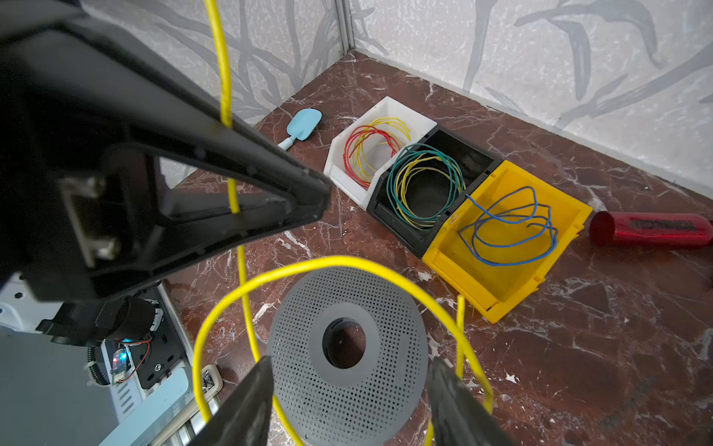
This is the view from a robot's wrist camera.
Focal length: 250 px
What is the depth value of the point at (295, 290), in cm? Estimated at 34.9 cm.
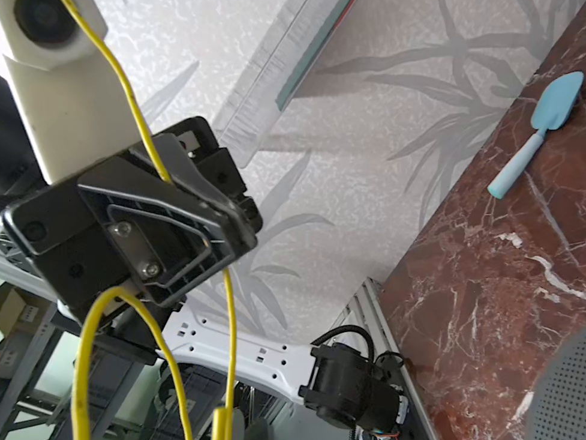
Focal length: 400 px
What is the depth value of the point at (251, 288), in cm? Estimated at 84.8 cm.
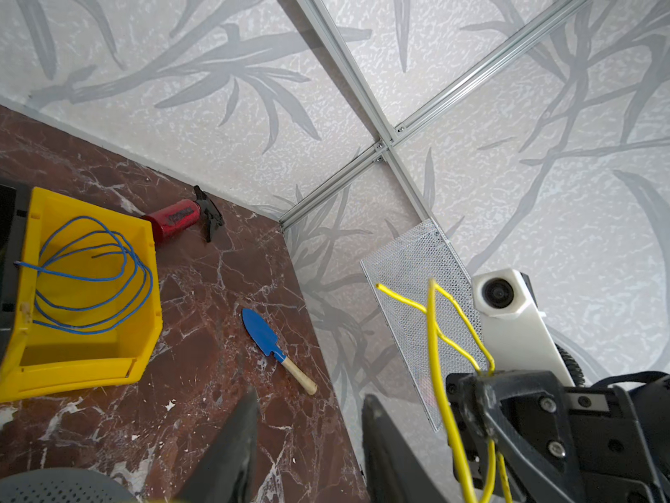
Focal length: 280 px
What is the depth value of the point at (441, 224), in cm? Estimated at 70.5 cm.
